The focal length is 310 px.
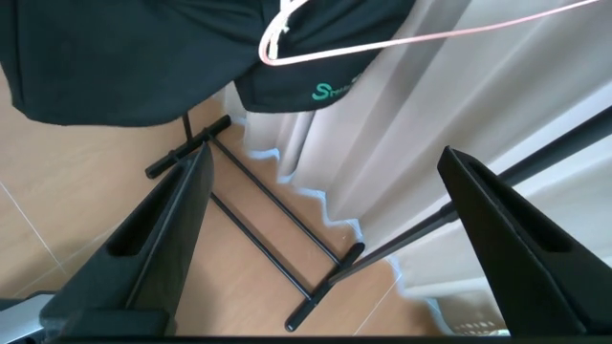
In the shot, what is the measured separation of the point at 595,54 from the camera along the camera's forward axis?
0.373m

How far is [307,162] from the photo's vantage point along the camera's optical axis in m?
1.043

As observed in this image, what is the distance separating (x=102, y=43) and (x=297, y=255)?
92.7cm

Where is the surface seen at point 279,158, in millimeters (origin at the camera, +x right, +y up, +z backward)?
(-91, 51, -1216)

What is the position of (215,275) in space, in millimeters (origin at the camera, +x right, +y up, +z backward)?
(-302, -362, -1067)

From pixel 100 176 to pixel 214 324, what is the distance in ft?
2.244

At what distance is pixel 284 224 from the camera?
1194 mm

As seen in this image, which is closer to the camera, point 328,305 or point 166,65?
point 166,65

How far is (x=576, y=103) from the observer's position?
40.1 centimetres

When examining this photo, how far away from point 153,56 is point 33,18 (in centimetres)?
12.6

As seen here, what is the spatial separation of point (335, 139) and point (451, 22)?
484 mm

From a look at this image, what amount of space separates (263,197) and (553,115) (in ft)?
3.166

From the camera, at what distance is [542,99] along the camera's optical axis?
44.5 centimetres

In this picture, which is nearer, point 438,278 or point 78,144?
point 438,278

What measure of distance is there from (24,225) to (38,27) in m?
0.977

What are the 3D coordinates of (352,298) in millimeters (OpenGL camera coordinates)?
(178, -460, -1112)

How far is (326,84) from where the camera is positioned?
53.0 centimetres

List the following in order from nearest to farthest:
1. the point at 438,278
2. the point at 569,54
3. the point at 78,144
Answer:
1. the point at 569,54
2. the point at 438,278
3. the point at 78,144

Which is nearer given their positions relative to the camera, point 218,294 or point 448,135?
point 448,135

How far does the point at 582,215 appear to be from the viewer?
20.77 inches

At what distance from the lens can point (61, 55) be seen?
0.377 metres

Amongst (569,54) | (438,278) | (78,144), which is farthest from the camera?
(78,144)

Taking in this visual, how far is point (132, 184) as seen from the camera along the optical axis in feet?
3.779
